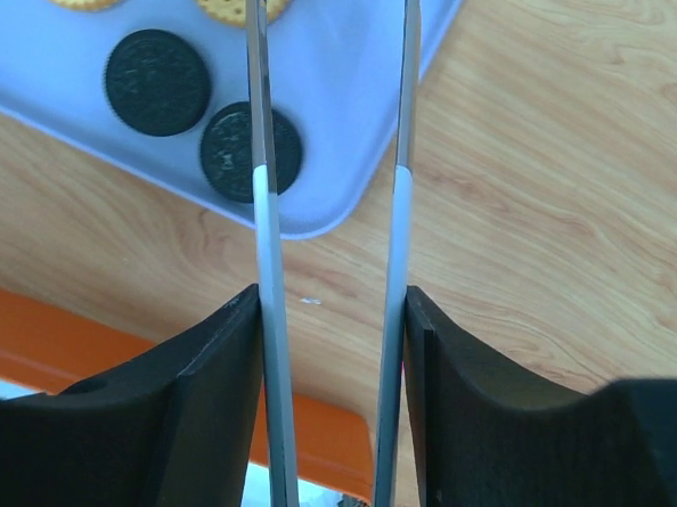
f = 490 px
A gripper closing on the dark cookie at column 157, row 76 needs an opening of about 4.6 centimetres.
